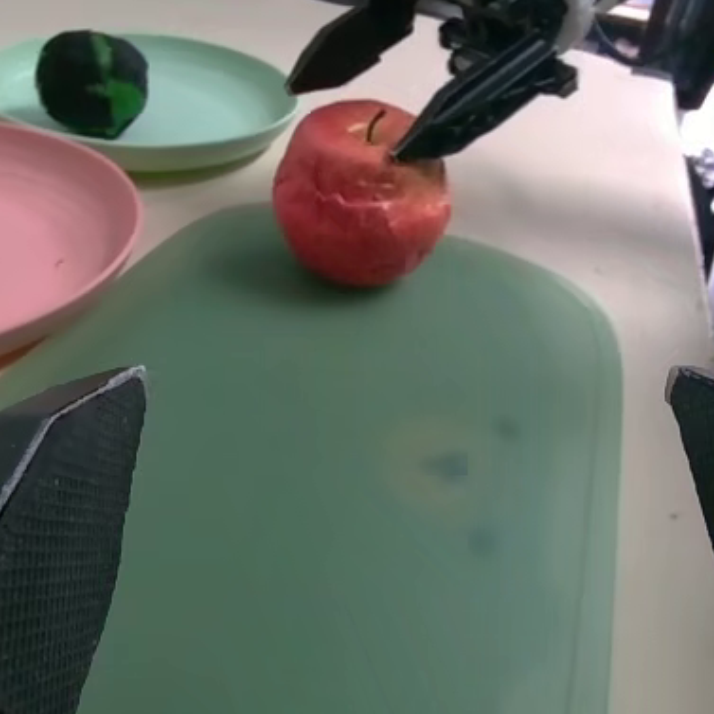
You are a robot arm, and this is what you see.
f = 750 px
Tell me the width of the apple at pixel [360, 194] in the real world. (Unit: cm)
7.3 centimeters
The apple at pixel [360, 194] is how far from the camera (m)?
0.290 meters
